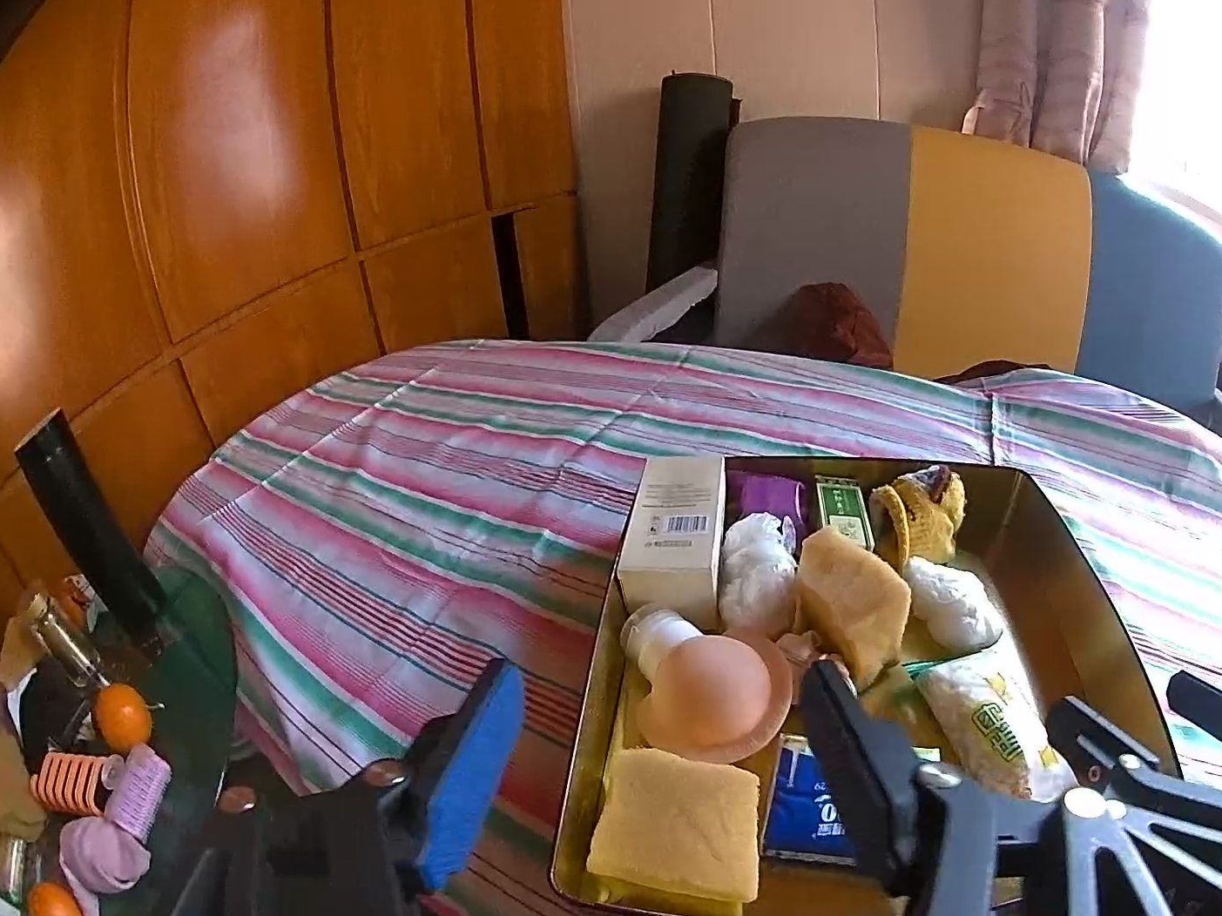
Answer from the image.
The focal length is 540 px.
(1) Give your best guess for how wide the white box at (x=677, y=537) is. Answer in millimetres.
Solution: Around 53 millimetres
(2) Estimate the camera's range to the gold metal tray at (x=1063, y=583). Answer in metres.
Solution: Around 0.272 metres
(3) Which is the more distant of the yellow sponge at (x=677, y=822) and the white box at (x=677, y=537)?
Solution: The white box
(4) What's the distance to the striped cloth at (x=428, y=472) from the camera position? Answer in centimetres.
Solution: Around 47.3 centimetres
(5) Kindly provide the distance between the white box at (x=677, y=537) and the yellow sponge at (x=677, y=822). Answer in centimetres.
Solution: Around 15.2 centimetres
